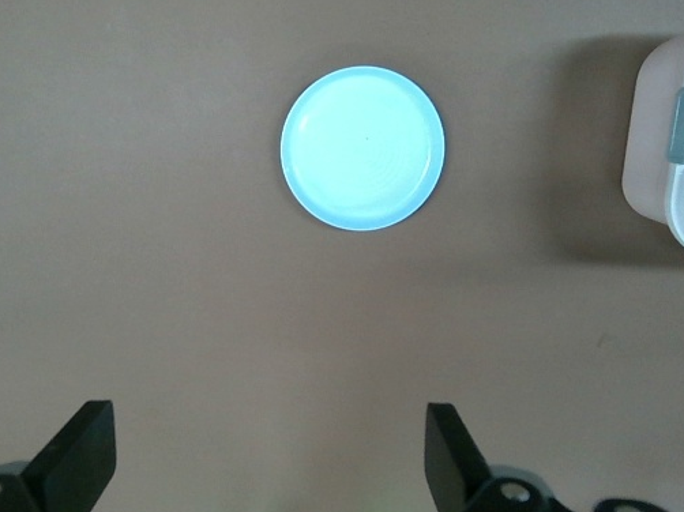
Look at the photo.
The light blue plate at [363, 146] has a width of 18.6 cm.
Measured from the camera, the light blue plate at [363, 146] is 61.0 cm away.
